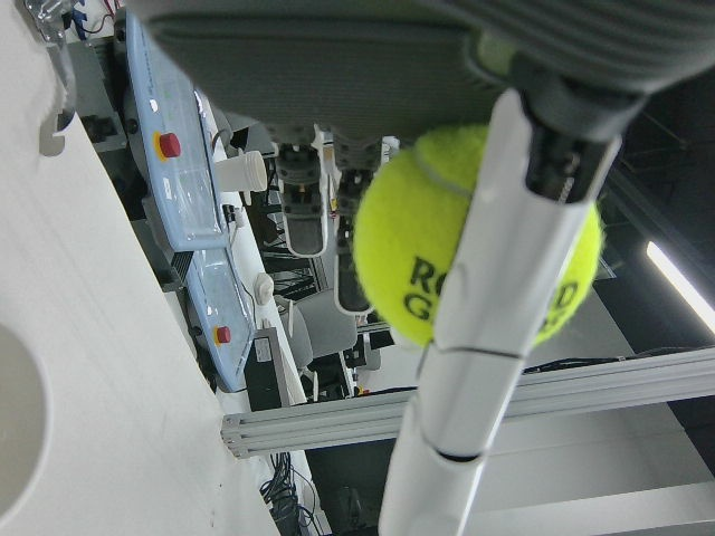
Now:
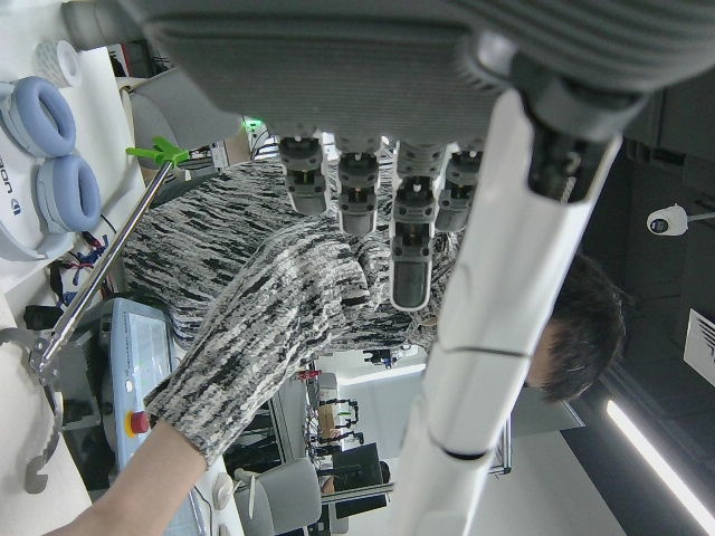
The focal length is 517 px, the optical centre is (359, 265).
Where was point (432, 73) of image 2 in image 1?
on the gripper
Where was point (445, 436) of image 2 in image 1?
moved
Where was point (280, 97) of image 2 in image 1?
on the gripper
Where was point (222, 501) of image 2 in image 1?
[264, 297]
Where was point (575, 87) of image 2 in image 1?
on the gripper
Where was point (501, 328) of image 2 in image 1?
moved
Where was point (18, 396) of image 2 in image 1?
[16, 42]
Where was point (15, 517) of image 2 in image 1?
[32, 177]
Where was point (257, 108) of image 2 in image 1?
on the gripper
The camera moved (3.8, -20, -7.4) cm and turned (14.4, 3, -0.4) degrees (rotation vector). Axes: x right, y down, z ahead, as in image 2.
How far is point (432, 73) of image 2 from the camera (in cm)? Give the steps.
Same point in image 1: it moves with the camera, so can't triangulate
Depth ≈ 8.1 cm
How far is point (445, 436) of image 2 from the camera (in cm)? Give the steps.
Same point in image 1: it moved, so can't triangulate
Depth ≈ 9.7 cm
